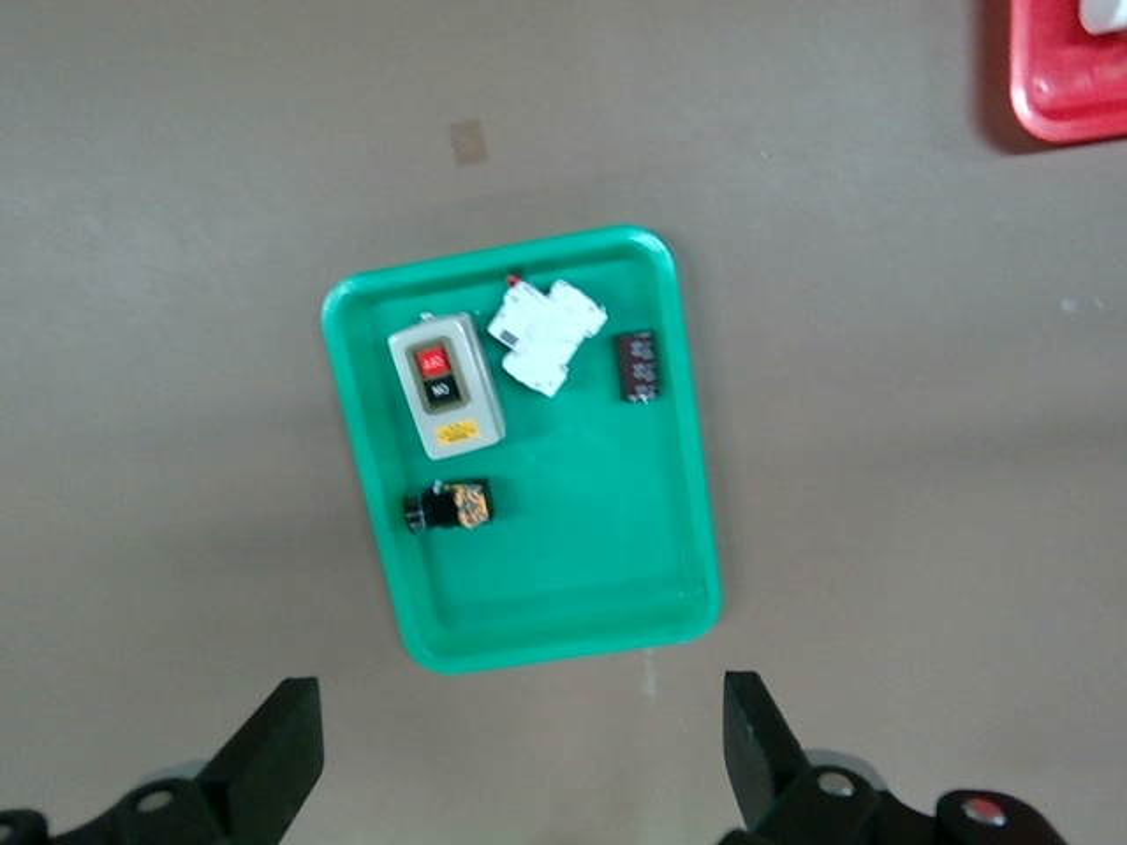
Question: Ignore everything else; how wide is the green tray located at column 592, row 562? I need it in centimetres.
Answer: 26.1

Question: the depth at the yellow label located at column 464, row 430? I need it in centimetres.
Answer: 49.5

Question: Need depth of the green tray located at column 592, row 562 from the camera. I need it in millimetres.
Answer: 571

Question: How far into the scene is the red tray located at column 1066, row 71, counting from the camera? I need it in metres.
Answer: 0.467

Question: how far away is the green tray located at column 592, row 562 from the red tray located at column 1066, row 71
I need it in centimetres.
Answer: 49.3

